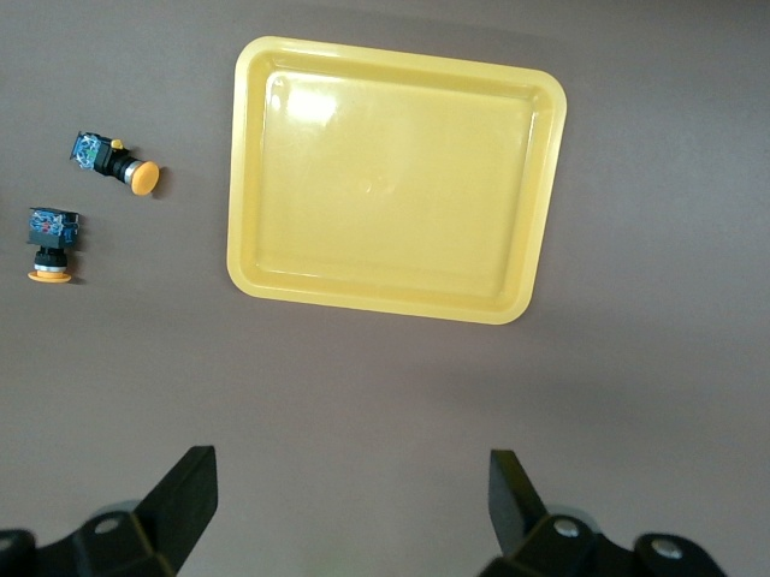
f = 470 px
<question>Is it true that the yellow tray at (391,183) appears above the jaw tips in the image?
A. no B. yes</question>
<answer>B</answer>
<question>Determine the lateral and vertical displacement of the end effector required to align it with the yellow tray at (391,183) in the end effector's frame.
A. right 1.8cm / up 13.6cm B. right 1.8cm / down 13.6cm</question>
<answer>A</answer>
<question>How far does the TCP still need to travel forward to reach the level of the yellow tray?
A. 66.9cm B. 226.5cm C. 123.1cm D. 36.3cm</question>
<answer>D</answer>
